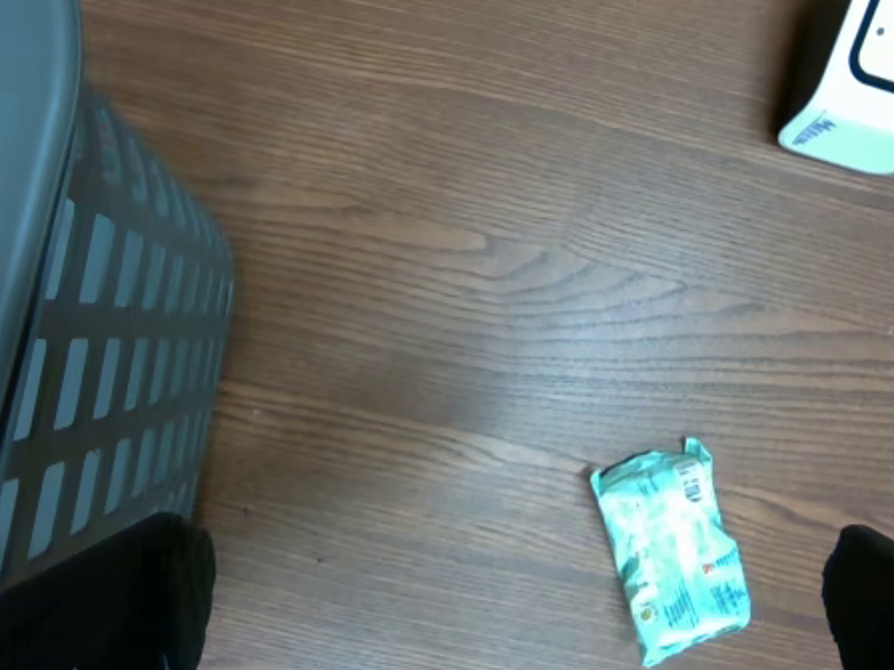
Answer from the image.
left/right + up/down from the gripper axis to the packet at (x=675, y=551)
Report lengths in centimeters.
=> 9.7 cm right, 21.9 cm down
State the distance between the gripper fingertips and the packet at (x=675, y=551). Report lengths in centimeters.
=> 32.3 cm
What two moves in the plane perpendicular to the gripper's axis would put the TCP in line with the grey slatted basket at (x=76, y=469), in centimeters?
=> 13.2 cm left, 5.3 cm down
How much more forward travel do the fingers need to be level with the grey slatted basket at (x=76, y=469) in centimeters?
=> 8.5 cm
